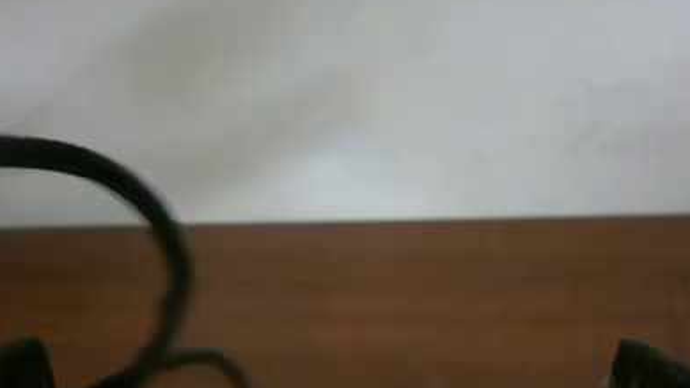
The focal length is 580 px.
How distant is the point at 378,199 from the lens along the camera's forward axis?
605 mm

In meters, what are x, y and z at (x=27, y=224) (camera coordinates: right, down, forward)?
(-0.413, 0.039, 0.740)

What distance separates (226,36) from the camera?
427 millimetres

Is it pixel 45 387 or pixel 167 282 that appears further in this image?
pixel 167 282

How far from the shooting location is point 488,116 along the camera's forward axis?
47.6 cm

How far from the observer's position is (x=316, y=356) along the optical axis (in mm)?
577

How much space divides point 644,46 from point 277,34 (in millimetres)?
261

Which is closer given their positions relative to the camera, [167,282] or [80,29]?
[80,29]

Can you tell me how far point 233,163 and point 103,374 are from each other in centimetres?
26.5

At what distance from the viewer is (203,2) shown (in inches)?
15.76

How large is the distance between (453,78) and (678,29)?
154 mm

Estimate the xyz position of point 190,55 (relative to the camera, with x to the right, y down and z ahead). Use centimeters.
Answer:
(-12.2, -11.0, 44.8)

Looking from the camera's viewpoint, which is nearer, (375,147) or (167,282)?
(375,147)

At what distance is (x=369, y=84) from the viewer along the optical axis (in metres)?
0.457

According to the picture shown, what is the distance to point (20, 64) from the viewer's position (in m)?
0.476

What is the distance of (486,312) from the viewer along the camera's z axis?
56.6cm

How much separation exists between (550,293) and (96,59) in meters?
0.462

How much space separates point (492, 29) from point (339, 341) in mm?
336

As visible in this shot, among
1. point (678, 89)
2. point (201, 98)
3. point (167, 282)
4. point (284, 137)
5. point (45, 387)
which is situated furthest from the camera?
point (167, 282)

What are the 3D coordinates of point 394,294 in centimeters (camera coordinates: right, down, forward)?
(5.0, 10.2, 59.6)

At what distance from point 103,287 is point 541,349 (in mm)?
481

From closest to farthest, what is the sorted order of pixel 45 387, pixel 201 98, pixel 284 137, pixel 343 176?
pixel 45 387, pixel 201 98, pixel 284 137, pixel 343 176

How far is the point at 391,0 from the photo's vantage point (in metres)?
0.384
